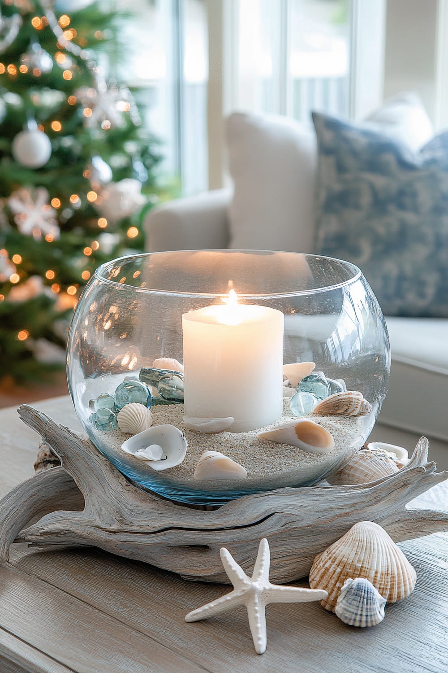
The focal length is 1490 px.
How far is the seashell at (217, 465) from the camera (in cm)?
100.4
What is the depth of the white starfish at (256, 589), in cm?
97.9
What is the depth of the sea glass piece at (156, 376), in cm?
106.4
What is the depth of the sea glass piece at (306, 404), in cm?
104.7
